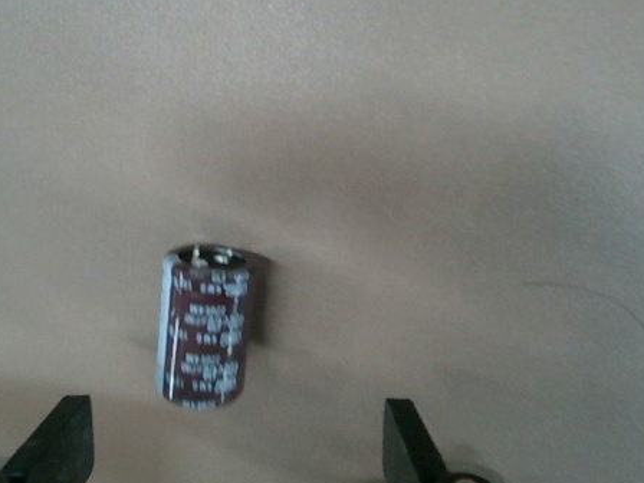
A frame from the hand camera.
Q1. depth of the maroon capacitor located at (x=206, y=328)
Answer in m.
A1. 0.169 meters.

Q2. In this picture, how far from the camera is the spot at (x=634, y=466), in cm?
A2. 20.1 centimeters.

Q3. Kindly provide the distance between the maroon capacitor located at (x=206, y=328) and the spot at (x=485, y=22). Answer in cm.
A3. 12.4 centimeters.

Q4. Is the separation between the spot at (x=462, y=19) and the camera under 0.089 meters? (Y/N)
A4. N.

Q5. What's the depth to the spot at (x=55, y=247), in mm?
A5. 193 millimeters.

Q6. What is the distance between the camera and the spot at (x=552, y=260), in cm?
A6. 18.4 centimeters.

